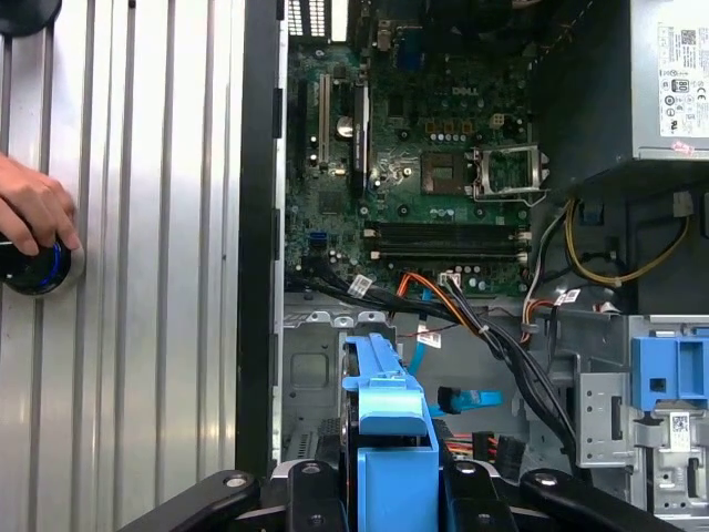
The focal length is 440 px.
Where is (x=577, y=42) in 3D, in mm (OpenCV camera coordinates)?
(187, -189, 360)

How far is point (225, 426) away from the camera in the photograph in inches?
16.87

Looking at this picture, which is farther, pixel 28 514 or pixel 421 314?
pixel 28 514

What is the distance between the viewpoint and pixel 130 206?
17.11 inches

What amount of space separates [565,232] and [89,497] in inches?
20.52

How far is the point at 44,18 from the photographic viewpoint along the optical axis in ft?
1.427

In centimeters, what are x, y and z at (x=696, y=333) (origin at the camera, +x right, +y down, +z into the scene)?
(22.5, 4.1, 28.4)

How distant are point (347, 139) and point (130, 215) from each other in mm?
228

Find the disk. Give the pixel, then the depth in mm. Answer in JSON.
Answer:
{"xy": [387, 426], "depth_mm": 118}

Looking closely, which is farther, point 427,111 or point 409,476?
point 427,111

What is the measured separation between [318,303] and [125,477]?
0.253 meters

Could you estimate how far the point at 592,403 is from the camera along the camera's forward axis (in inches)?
11.04

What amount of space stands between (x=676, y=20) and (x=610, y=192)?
138 mm

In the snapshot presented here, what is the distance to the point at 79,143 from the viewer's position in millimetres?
435

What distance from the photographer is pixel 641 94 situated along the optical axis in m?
0.294

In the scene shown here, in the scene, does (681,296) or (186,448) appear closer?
(681,296)

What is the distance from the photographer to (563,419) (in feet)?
1.044

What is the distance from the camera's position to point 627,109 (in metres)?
0.298
